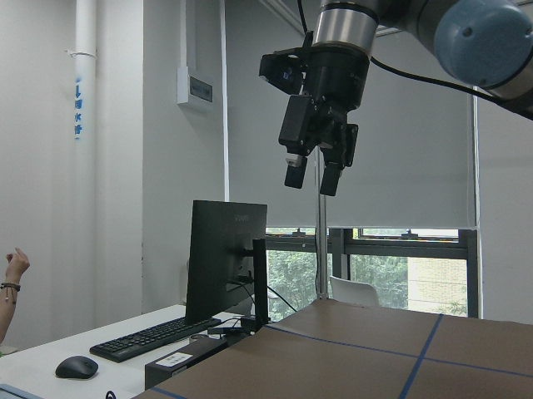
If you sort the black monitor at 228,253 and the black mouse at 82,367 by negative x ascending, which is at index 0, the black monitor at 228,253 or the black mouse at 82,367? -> The black monitor
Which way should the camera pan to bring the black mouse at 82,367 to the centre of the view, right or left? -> Left
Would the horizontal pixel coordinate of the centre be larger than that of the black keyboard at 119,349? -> Yes
